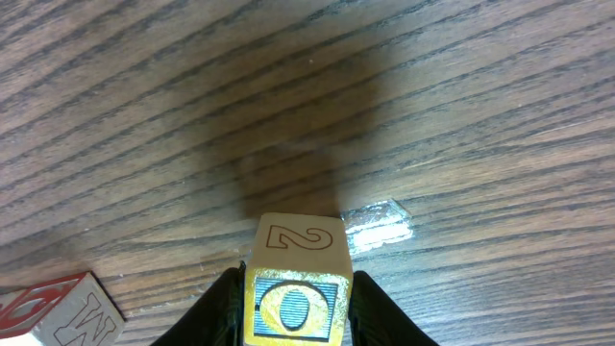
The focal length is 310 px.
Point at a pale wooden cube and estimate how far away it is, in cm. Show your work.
Location: (300, 265)
Opposite edges: (245, 279), (352, 279)
Apparent span = 352 - 245 = 107 px
Physical span ≈ 3.0 cm
Depth = focal length × physical span / apparent span = 310 × 3.0 / 107 = 8.7 cm
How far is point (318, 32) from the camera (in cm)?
8.9
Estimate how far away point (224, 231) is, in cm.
11.6
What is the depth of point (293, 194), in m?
0.109
